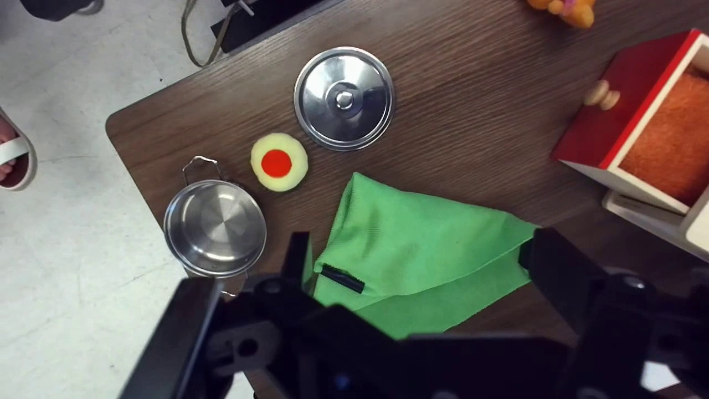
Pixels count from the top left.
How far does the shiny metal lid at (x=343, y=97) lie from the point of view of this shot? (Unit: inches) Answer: 15.1 in
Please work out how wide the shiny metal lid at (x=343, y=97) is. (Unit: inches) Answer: 3.8 in
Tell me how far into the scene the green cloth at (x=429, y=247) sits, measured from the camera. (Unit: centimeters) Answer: 39.5 cm
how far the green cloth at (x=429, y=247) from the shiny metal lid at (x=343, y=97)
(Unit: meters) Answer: 0.166 m
